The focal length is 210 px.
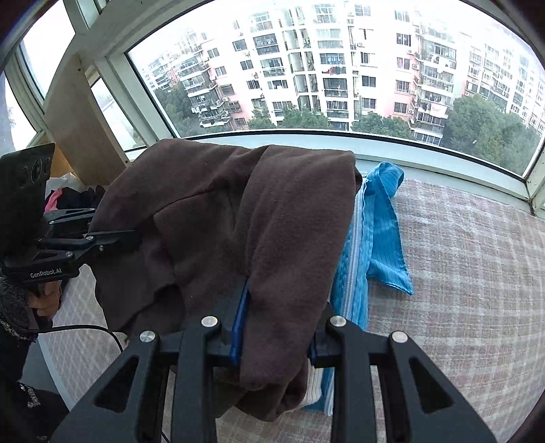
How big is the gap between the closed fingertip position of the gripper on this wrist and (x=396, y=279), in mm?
146

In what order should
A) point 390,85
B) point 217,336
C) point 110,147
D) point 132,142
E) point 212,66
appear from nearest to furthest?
point 217,336
point 390,85
point 212,66
point 110,147
point 132,142

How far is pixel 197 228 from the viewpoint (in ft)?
0.519

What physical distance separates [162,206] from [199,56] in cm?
31.3

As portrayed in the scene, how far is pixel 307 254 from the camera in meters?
0.087

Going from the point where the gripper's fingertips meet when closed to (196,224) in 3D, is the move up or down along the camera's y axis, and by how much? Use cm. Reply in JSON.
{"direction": "up", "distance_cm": 3.9}

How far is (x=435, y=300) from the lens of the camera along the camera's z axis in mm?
179

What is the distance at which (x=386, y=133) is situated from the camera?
295mm

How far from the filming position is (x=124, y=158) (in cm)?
40.9

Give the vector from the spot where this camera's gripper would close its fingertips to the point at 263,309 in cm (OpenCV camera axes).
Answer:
(-0.5, -0.2, -4.4)

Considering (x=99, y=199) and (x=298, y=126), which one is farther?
(x=99, y=199)

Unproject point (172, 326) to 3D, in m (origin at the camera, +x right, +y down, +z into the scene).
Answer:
(-0.091, 0.090, 0.161)

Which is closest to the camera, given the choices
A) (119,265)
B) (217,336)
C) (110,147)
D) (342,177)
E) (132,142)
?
(217,336)

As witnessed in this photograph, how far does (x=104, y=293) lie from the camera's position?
15.3 cm

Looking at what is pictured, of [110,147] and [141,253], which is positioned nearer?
[141,253]

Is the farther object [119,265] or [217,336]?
[119,265]

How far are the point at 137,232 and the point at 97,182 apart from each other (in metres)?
0.531

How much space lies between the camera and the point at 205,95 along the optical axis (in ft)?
1.139

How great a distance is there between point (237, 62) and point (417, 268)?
16.18 inches

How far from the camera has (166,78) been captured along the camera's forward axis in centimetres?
32.2

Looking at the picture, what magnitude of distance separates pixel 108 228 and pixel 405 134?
0.440 m

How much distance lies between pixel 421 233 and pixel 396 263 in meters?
0.064

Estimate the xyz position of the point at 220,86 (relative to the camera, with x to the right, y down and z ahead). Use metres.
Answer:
(-0.100, -0.267, 0.324)

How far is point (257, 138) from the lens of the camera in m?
0.386

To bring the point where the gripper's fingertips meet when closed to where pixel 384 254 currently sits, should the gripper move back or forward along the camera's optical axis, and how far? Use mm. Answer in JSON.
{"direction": "forward", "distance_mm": 85}

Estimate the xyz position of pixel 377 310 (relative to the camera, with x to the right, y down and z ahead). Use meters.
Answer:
(0.115, 0.091, 0.196)

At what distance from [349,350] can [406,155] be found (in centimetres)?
33.9
